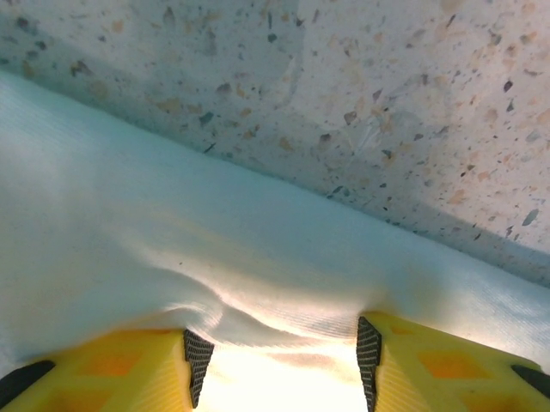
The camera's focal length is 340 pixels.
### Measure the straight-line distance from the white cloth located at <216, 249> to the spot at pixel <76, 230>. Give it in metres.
About 0.031 m.

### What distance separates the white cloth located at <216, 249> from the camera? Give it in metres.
About 0.080 m.

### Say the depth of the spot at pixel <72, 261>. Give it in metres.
About 0.077 m.

